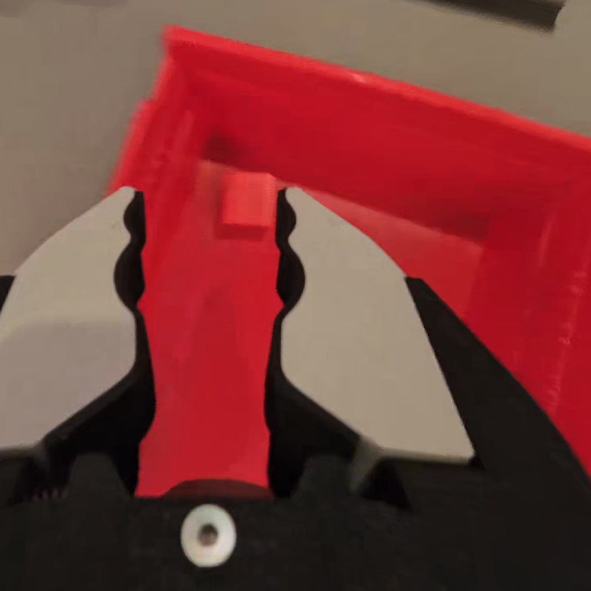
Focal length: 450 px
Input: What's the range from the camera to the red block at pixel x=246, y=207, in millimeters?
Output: 249 millimeters
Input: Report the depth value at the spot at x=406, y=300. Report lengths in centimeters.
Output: 9.4 centimeters
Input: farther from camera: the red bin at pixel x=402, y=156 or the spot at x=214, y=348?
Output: the spot at x=214, y=348
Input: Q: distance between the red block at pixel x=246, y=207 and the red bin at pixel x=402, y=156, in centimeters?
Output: 8.7 centimeters
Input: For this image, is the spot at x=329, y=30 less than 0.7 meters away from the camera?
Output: yes
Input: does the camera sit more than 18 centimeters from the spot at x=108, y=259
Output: no
